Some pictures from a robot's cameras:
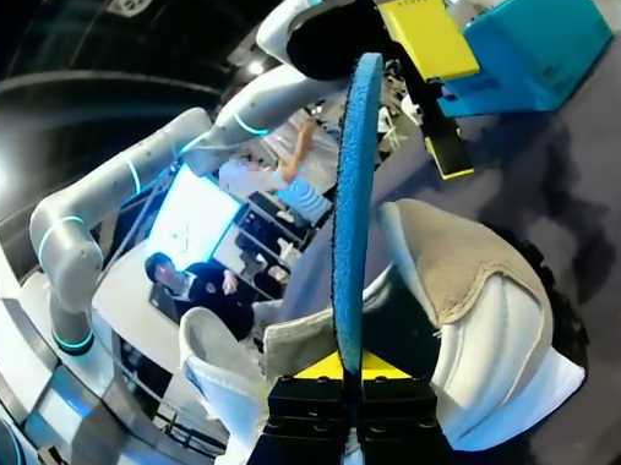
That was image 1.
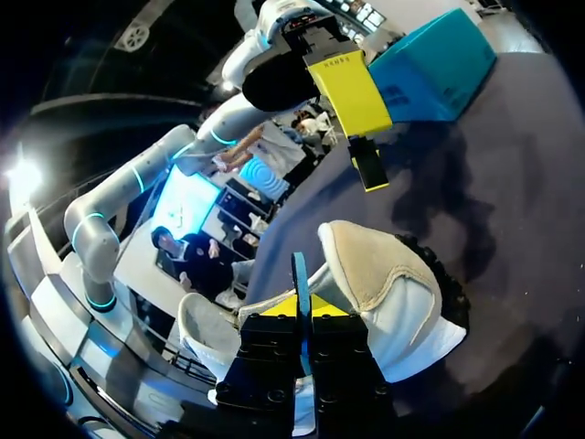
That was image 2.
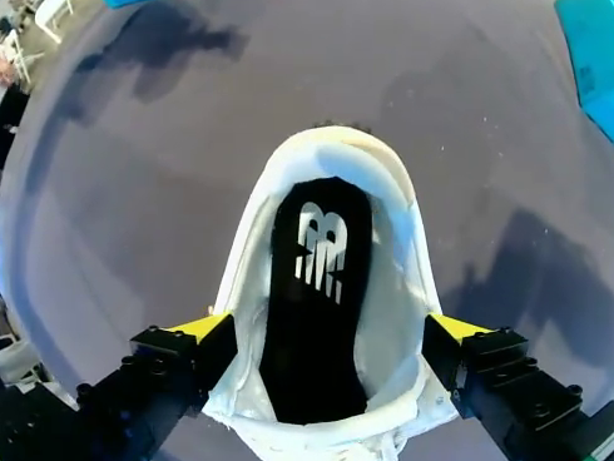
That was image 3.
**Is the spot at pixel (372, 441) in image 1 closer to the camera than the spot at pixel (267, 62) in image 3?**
yes

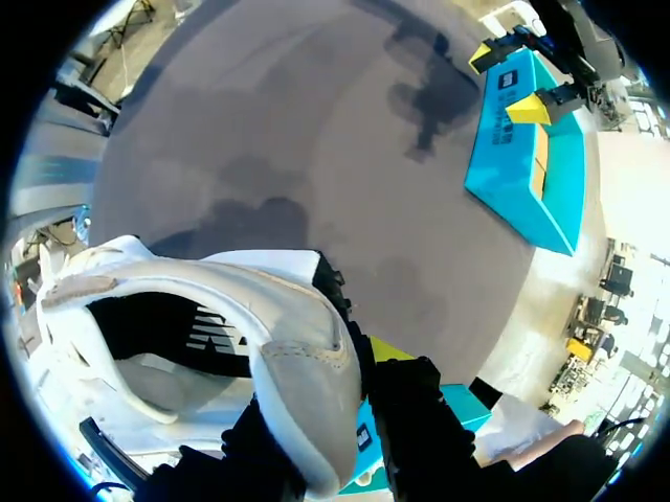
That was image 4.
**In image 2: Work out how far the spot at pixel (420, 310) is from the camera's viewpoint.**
7.9cm

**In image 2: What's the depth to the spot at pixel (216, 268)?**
172.3cm

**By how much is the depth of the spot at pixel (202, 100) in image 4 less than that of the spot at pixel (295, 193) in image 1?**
322.9cm

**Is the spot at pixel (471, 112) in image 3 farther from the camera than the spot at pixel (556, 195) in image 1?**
yes

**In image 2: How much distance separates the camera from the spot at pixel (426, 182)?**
20.9cm

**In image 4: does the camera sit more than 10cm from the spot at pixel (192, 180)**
yes

